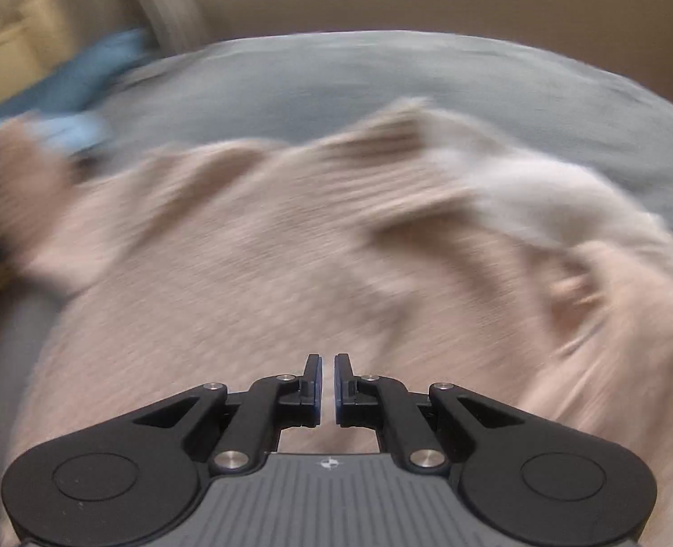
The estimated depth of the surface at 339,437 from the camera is 182 mm.
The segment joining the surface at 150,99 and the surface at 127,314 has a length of 507 mm.
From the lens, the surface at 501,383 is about 186 mm away.
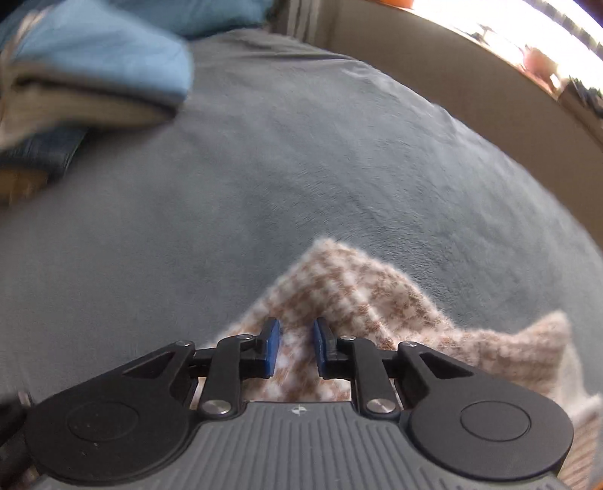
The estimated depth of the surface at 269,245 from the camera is 214 mm.
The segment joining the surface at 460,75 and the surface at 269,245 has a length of 1201 mm.
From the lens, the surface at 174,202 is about 224 mm away.
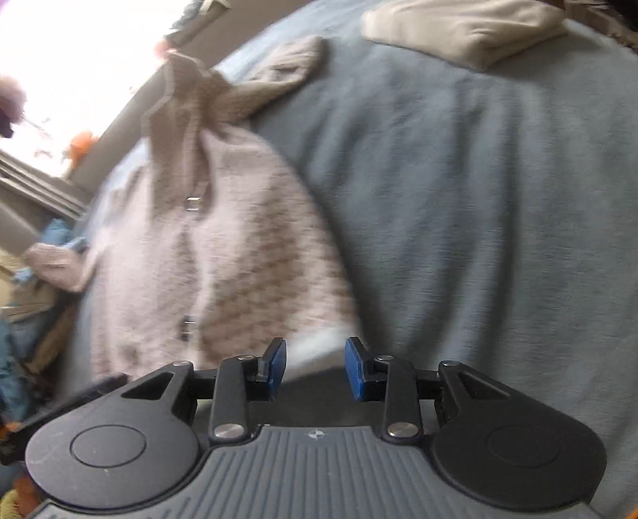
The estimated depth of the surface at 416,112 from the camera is 259 mm.
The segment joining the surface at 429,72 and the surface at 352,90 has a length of 103 mm.
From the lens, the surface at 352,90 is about 327 mm away.
